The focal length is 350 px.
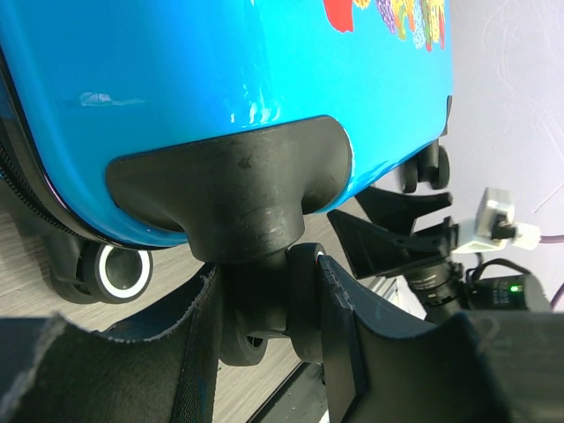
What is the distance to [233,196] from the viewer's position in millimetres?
109

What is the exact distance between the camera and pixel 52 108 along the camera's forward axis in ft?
0.35

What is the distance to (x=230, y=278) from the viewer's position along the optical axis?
5.06 inches

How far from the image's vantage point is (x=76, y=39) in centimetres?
9.9

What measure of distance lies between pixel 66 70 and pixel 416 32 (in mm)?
225

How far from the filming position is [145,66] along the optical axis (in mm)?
98

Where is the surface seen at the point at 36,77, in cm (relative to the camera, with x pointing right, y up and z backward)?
(-7.5, 4.1, -10.4)

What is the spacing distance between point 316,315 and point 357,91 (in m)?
0.10

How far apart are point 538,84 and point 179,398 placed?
2.686 ft

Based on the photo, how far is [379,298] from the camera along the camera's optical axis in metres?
0.09

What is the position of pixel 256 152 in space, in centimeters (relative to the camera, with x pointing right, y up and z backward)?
(-0.8, 1.9, -10.7)

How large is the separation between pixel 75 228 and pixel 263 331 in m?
0.08

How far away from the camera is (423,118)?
26.3 centimetres

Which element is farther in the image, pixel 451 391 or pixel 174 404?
pixel 174 404

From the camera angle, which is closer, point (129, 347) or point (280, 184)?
point (129, 347)

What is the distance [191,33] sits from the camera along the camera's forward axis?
9.4 centimetres

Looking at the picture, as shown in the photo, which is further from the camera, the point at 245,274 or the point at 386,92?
the point at 386,92

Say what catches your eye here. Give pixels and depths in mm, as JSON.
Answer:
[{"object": "black caster housing", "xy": [238, 203], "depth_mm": 110}]
